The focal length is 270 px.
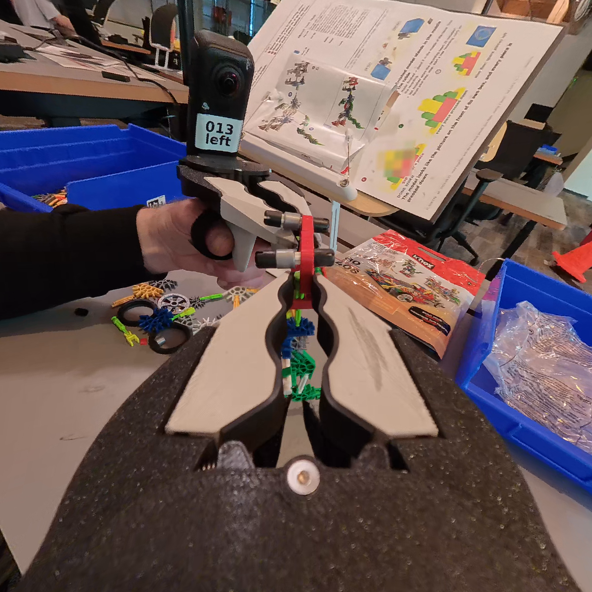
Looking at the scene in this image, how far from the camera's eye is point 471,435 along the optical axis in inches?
2.38

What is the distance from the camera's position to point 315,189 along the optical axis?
39.1 cm

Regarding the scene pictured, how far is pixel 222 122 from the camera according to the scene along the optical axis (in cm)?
24.0

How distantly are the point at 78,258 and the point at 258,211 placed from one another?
21.7 cm

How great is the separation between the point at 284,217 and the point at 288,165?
0.263 meters

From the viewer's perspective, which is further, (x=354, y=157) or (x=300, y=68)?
(x=300, y=68)

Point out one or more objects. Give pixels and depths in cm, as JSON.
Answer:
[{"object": "tilted instruction board", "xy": [420, 86], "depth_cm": 36.6}, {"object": "blue bin", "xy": [490, 330], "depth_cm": 30.1}, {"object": "grey table", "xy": [52, 383], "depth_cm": 27.2}, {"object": "printed toy bag", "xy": [402, 288], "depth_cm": 49.8}]

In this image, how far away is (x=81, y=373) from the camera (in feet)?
0.933

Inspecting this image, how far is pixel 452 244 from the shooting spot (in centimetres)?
252.8

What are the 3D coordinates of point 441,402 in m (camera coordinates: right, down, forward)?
(0.038, 0.028, 0.068)

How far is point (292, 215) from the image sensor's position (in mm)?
163

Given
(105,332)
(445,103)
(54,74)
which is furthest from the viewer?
(54,74)

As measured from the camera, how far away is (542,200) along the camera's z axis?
1569 millimetres

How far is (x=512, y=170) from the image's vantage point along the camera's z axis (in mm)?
2105

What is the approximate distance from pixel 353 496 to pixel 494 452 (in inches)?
1.37

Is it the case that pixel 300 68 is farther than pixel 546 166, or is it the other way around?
pixel 546 166

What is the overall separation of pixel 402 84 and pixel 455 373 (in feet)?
1.339

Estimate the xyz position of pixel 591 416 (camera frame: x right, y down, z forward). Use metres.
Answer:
(0.338, 0.137, 0.293)
